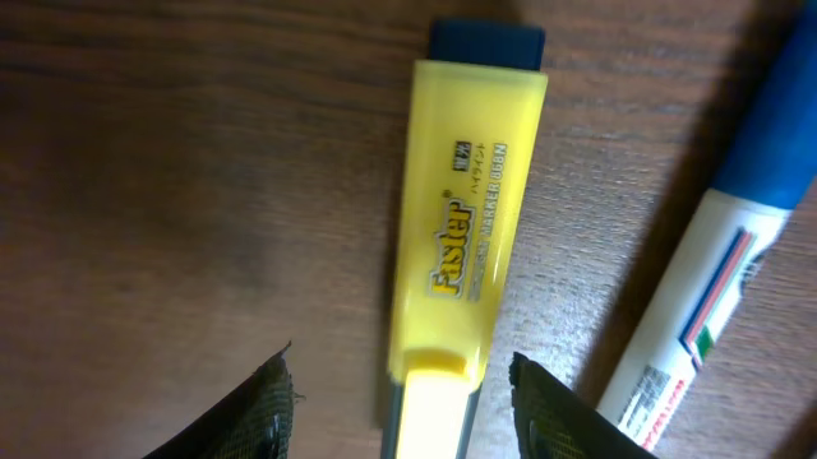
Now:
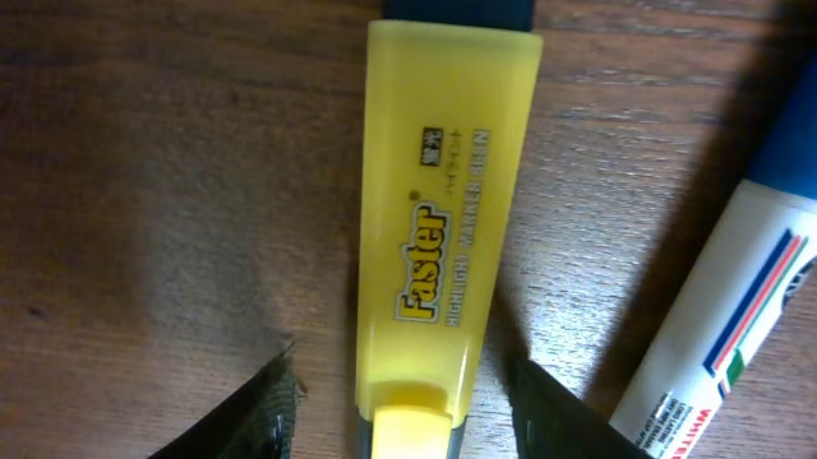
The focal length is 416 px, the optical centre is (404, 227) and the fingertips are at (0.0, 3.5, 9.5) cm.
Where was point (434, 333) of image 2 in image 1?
[458, 307]
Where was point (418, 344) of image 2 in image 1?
[444, 317]
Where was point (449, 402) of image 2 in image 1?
[468, 368]
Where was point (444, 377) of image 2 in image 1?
[464, 346]
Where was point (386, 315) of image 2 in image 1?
[419, 291]
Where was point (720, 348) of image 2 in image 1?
[691, 325]
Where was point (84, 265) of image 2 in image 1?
[168, 250]
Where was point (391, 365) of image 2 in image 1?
[421, 334]
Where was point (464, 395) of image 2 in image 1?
[480, 363]
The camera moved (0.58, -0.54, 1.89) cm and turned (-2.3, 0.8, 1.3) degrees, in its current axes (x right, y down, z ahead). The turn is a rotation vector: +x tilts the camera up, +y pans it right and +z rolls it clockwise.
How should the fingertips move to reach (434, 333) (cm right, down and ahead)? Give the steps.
Match in image 1: (458, 307)
Lens distortion: small
Without the rotation = (458, 307) rotated by (2.3, -0.8, -1.3) degrees = (453, 289)
Parallax in y = 289 − 333 = -44 px
Pixels from centre = 289 − 227 = 62 px
Depth = (focal length × move down − pixels from centre × move ahead) ÷ parallax = (416 × (-0.54) − 62 × 1.89) ÷ (-44) = (-224.64 − 117.18) ÷ (-44) = -341.82 ÷ (-44) = 7.8 cm
Right of the camera = (x − centre x) × depth ÷ focal length = (434 − 404) × 7.8 ÷ 416 = 0.6 cm
Down from the camera = (y − centre y) × depth ÷ focal length = (333 − 227) × 7.8 ÷ 416 = 2.0 cm
Offset = (right, down, depth) − fingertips = (0.6, 2.0, 7.8) − (0.0, 3.5, 9.5) = (0.6, -1.5, -1.7) cm
Between the fingers? no
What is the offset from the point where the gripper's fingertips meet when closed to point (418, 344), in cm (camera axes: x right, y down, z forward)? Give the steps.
Match in image 1: (444, 317)
Lens distortion: small
Without the rotation = (444, 317) rotated by (2.3, -0.8, -1.3) degrees = (440, 299)
Parallax in y = 299 − 344 = -45 px
Pixels from centre = 299 − 227 = 72 px
Depth = (focal length × move down − pixels from centre × move ahead) ÷ parallax = (416 × (-0.54) − 72 × 1.89) ÷ (-45) = (-224.64 − 136.08) ÷ (-45) = -360.72 ÷ (-45) = 8.0 cm
Right of the camera = (x − centre x) × depth ÷ focal length = (418 − 404) × 8.0 ÷ 416 = 0.3 cm
Down from the camera = (y − centre y) × depth ÷ focal length = (344 − 227) × 8.0 ÷ 416 = 2.2 cm
Offset = (right, down, depth) − fingertips = (0.3, 2.2, 8.0) − (0.0, 3.5, 9.5) = (0.3, -1.3, -1.5) cm
Between the fingers? maybe
